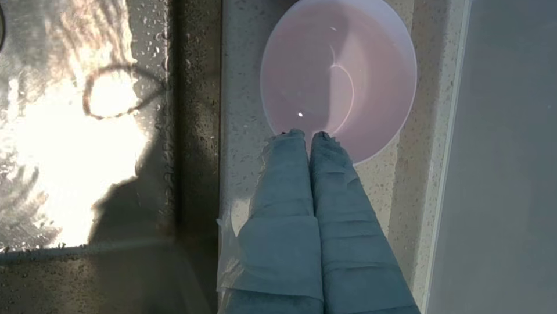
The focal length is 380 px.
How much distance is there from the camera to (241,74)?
0.277 m

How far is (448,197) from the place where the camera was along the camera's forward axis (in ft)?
1.015

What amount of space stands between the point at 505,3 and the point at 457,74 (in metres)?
0.055

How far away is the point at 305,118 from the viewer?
298mm

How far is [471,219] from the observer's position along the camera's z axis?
0.961 ft

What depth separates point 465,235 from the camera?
0.299 meters

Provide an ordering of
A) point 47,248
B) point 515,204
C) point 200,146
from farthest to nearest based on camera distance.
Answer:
point 47,248 > point 200,146 > point 515,204

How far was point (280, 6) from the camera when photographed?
10.94 inches

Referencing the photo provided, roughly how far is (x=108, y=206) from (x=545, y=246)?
44.1 centimetres

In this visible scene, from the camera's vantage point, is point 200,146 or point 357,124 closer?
point 357,124

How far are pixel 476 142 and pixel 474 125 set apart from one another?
0.043ft

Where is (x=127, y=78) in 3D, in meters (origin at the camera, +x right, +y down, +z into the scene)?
(-0.180, -0.093, 0.446)

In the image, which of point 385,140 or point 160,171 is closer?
point 385,140

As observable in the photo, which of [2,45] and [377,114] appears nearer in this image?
[377,114]

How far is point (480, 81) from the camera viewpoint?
0.281 metres

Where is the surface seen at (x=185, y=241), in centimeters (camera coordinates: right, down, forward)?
(-11.5, 10.4, 45.7)

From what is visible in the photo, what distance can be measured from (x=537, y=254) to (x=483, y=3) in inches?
7.02

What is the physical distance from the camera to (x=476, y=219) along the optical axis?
0.289 m

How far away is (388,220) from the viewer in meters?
0.349

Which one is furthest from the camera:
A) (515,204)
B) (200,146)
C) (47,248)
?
(47,248)

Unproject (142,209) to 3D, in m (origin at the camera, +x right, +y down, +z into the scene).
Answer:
(-0.175, 0.067, 0.476)

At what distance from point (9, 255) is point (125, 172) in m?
0.163

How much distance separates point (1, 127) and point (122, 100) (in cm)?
13.2
